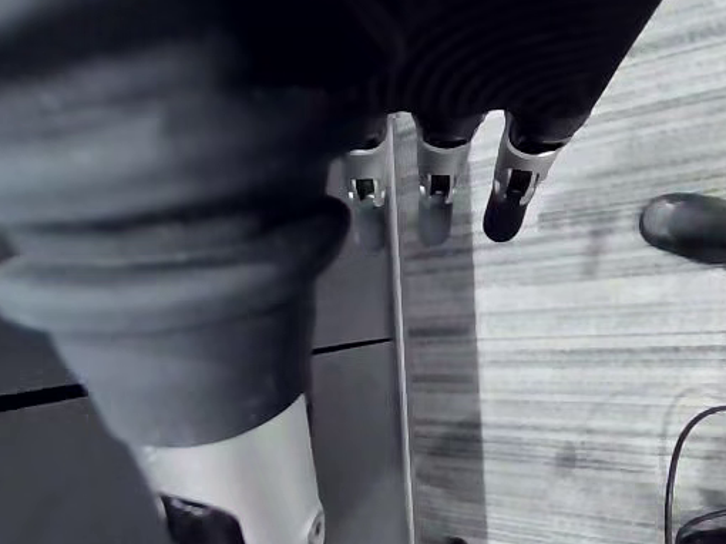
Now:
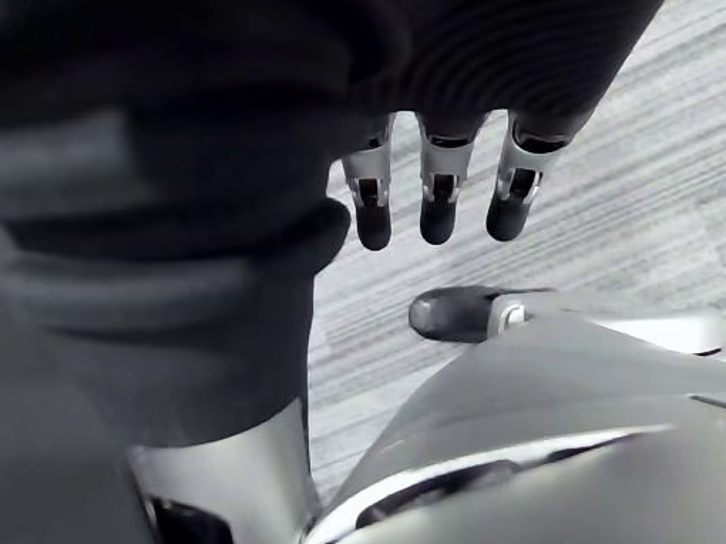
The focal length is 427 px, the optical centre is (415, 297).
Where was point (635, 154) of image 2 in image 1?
out of view
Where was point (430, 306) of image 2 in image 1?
[674, 209]
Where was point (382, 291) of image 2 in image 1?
[615, 186]
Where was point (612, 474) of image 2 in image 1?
out of view
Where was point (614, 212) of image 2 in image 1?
out of view
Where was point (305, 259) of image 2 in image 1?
on the gripper
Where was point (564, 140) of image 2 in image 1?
on the gripper
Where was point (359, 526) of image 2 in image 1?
out of view
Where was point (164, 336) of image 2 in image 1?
on the gripper
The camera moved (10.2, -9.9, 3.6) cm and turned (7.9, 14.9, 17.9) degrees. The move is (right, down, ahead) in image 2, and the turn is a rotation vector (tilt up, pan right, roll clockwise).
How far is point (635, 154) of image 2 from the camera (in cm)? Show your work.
Same point in image 1: out of view, so can't triangulate
Estimated depth: about 47.5 cm
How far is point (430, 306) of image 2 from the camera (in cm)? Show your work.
Same point in image 1: (674, 209)
Lens distortion: small
With the camera's turn undone = (674, 209) rotated by (-7.9, -14.9, -17.9) degrees = (512, 225)
Parallax in x = 512 - 430 = 82 px
Pixels from centre = 512 - 415 = 97 px
Depth = (focal length * move right - pixels from centre * move ahead) / parallax = (427 * 10.2 - 97 * 3.6) / 82 = (4355.4 - 349.2) / 82 = 4006.2 / 82 = 48.9 cm
